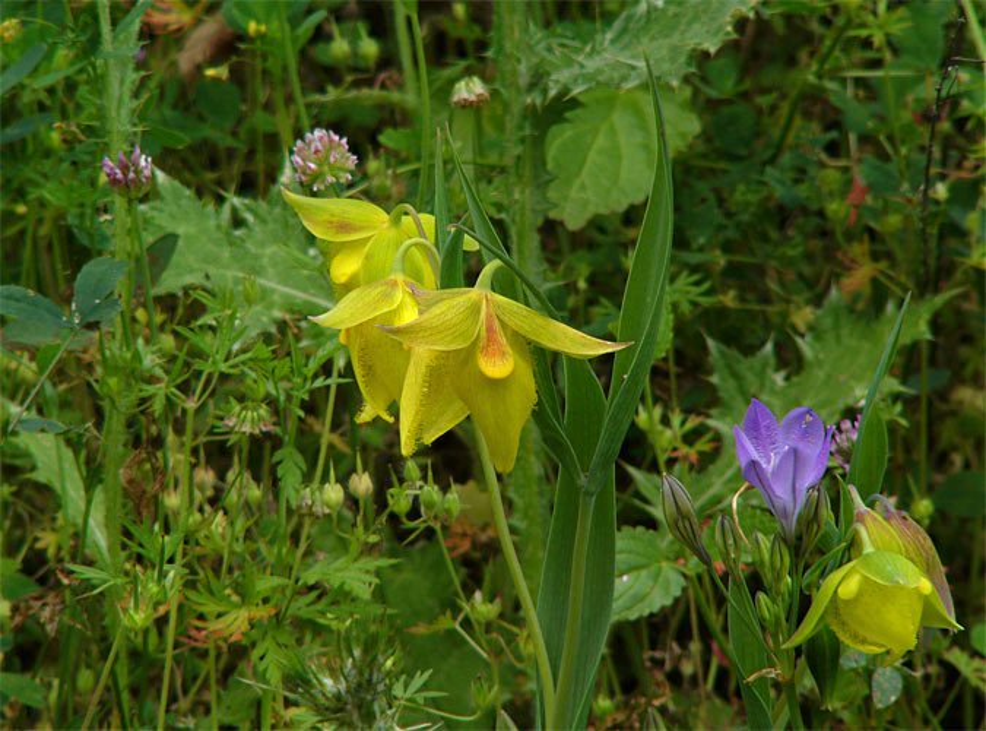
(1) From this photo, how wide is the green stem at (x=517, y=575), in mm? Leave out the unit.
Solution: 2
(2) Kindly provide the distance between the green stem at (x=517, y=575) and the drooping yellow flower at (x=476, y=367). Measure in mm. Leave out the unit.
Solution: 49
